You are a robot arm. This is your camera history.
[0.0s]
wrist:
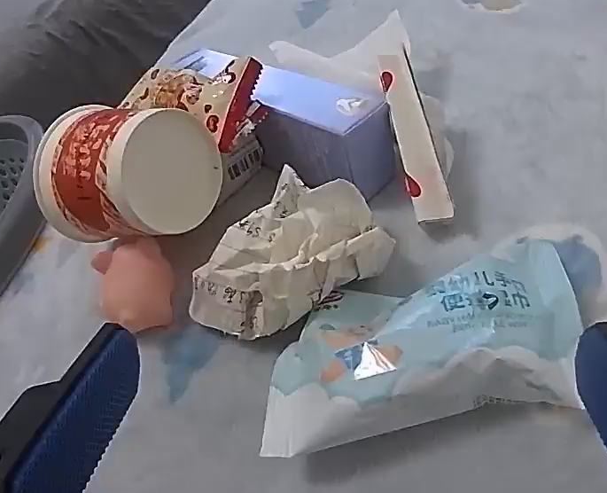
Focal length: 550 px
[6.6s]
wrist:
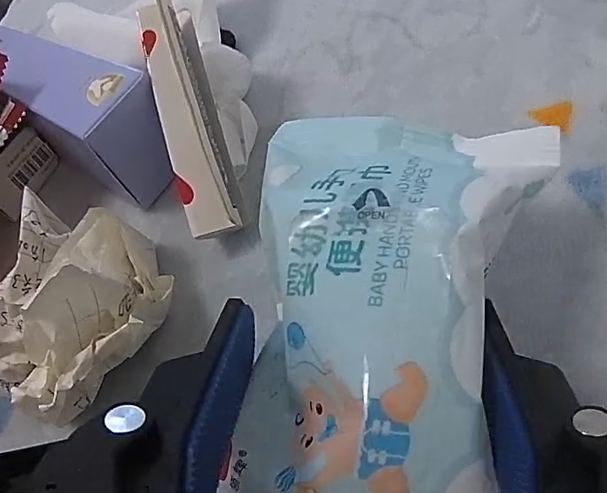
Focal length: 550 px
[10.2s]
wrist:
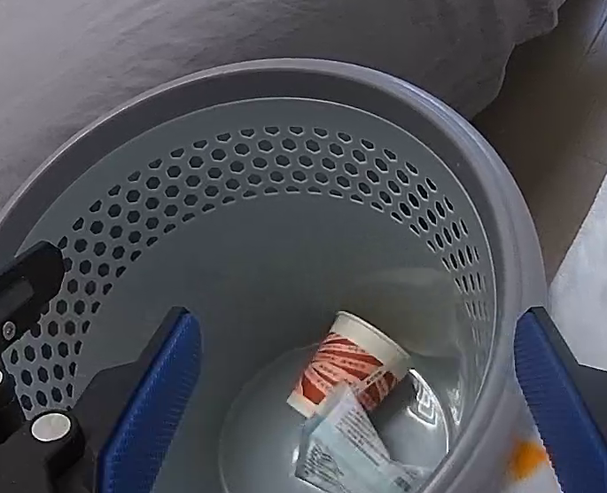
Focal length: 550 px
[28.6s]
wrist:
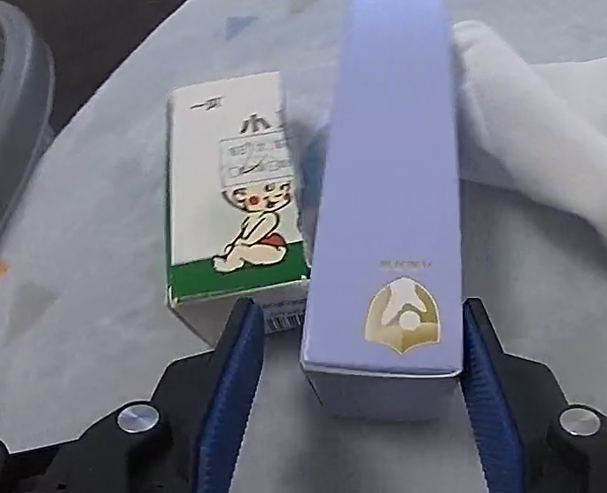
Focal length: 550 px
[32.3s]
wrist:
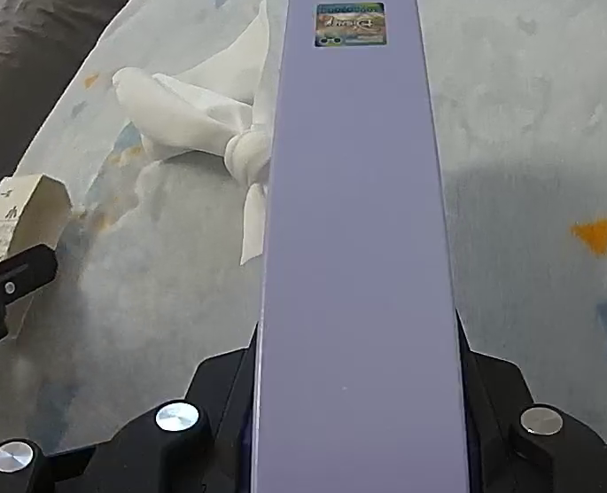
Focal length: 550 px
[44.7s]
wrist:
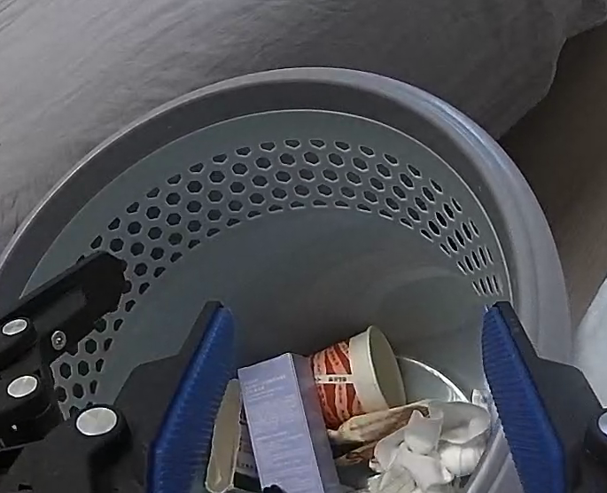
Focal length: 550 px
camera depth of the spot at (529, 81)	0.51 m
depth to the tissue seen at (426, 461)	0.32 m
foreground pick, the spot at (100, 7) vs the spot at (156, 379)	The spot at (156, 379)
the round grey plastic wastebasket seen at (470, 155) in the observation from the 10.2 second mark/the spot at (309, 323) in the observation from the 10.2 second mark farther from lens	The spot at (309, 323) in the observation from the 10.2 second mark
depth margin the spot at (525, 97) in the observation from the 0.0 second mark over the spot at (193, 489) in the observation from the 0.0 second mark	0.10 m
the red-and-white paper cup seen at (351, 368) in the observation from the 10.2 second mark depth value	0.38 m
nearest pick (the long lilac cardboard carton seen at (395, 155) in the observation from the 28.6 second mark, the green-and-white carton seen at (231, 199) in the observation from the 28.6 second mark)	The long lilac cardboard carton
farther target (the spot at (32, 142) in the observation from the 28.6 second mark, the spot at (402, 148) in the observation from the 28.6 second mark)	The spot at (32, 142) in the observation from the 28.6 second mark
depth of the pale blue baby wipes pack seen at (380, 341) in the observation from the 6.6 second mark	0.10 m
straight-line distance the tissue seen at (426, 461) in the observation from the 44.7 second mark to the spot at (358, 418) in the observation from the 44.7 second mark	0.06 m
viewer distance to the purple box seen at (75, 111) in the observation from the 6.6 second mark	0.17 m
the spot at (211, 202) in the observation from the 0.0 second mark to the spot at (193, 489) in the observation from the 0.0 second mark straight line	0.12 m
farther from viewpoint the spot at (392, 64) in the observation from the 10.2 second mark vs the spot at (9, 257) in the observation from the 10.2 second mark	The spot at (392, 64) in the observation from the 10.2 second mark
